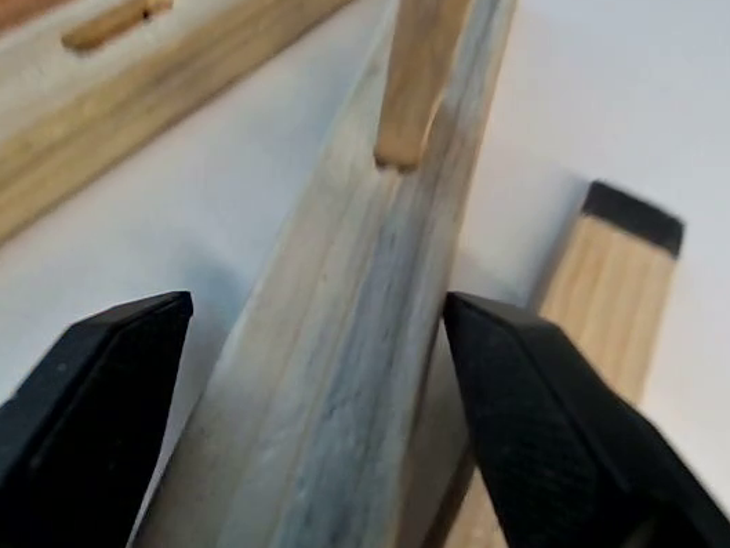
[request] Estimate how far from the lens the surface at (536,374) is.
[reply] Somewhere near 2.5 inches.
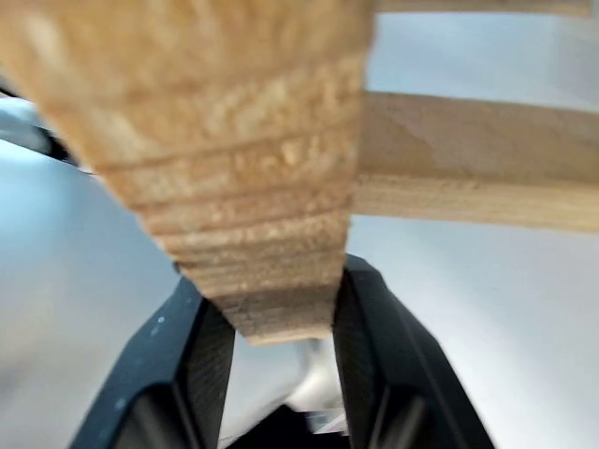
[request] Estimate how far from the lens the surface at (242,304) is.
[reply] Somewhere near 2.7 inches.
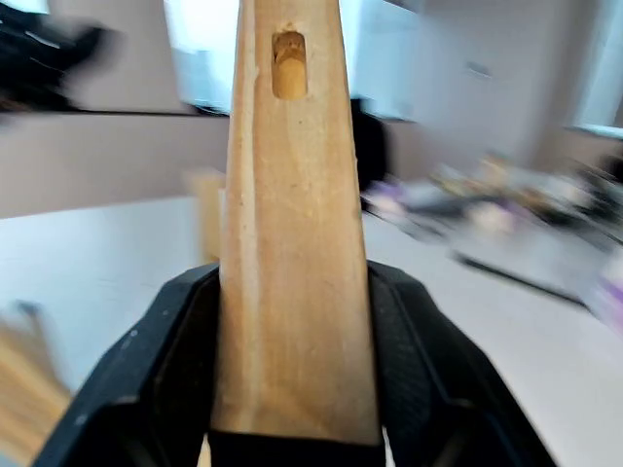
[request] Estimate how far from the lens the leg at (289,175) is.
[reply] Somewhere near 3.4 inches.
